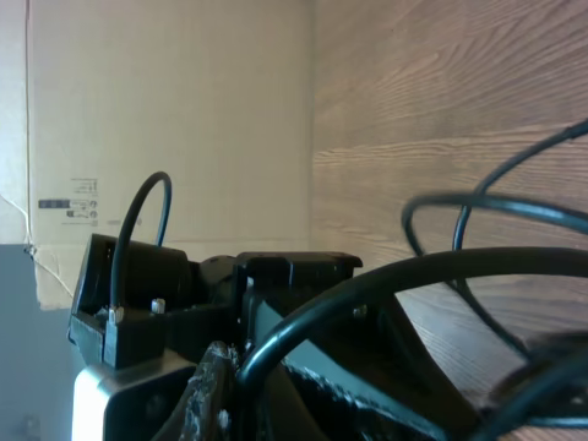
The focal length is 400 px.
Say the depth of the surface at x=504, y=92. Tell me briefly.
Around 0.490 metres.

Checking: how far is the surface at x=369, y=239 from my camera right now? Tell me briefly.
The camera is 0.787 metres from the surface at x=369, y=239.

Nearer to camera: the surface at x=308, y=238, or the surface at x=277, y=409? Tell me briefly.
The surface at x=277, y=409 is closest.

